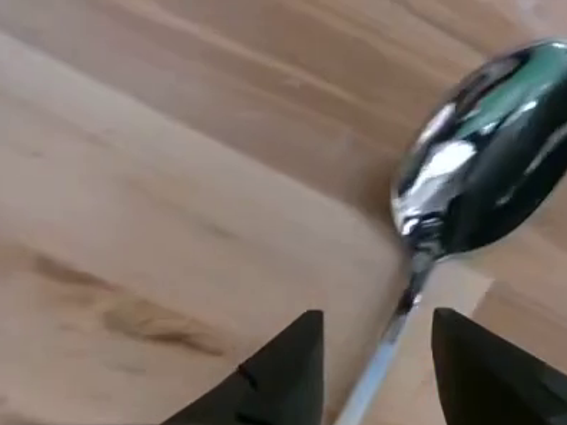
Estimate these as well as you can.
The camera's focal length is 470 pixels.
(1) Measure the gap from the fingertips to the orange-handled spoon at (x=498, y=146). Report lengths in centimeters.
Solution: 4.9
